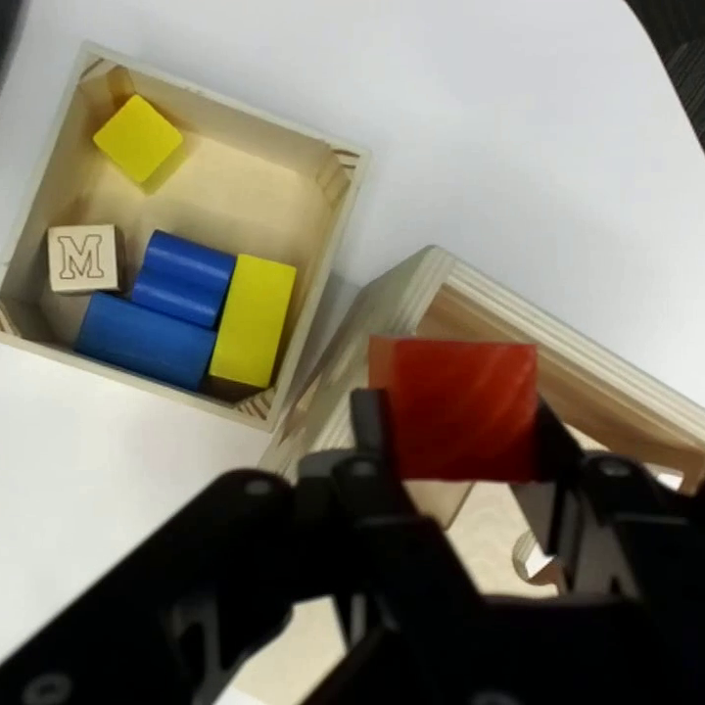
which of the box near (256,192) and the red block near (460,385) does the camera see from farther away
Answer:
the box
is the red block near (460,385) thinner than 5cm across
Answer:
yep
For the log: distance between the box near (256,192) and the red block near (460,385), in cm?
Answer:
24.5cm
